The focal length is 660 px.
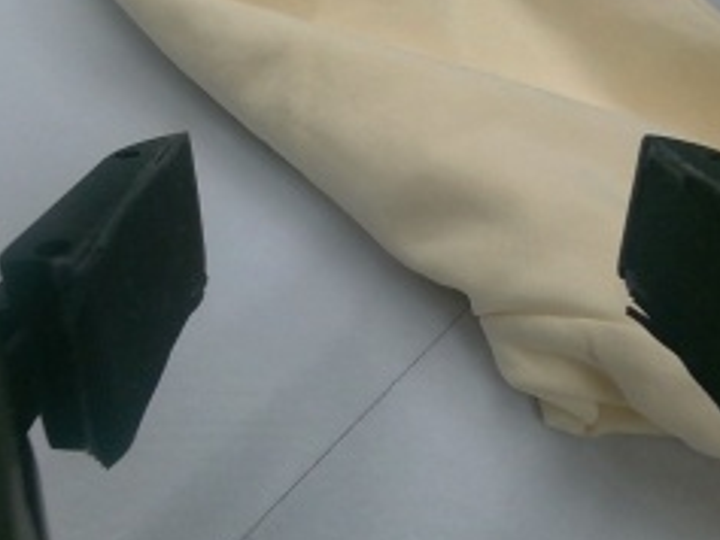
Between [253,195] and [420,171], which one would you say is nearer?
[420,171]

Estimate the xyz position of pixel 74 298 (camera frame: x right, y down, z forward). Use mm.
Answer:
(-32, 3, 75)

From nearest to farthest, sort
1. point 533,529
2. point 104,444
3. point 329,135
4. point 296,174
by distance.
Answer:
point 104,444 → point 533,529 → point 329,135 → point 296,174

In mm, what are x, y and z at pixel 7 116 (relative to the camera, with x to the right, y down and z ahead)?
(-102, -45, 189)

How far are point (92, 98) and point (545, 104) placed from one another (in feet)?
0.439

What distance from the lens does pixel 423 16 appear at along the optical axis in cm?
20.6

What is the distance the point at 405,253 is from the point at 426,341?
2.4cm

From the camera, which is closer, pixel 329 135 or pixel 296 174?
pixel 329 135

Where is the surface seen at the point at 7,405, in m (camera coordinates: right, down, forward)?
(-0.033, 0.013, 0.063)

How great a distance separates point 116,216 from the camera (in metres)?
0.083

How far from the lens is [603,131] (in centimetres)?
17.9

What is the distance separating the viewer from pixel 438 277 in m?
0.174

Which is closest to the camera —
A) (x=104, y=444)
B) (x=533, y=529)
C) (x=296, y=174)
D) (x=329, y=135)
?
(x=104, y=444)

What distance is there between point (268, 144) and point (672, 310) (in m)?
0.135

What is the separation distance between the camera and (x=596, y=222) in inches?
6.50

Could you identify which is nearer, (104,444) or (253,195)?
(104,444)

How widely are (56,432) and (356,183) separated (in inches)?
4.32

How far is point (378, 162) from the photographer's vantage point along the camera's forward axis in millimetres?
172

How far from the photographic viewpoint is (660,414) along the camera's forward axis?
158 mm

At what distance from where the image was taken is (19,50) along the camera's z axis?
0.665 feet

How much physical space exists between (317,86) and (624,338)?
0.332 feet

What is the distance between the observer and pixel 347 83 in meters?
0.175

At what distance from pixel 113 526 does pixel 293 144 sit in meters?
0.104
